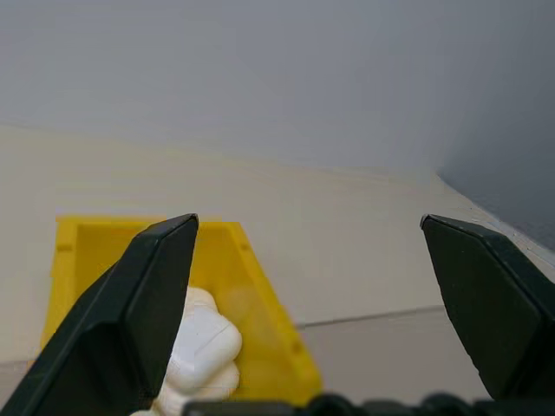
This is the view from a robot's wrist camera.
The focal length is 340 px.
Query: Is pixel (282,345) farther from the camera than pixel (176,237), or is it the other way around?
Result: That would be pixel (282,345).
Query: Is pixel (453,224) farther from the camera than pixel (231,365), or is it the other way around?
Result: That would be pixel (231,365).
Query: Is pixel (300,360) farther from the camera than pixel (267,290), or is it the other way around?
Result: That would be pixel (267,290).
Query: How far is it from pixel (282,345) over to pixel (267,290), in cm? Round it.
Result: 4 cm or so.
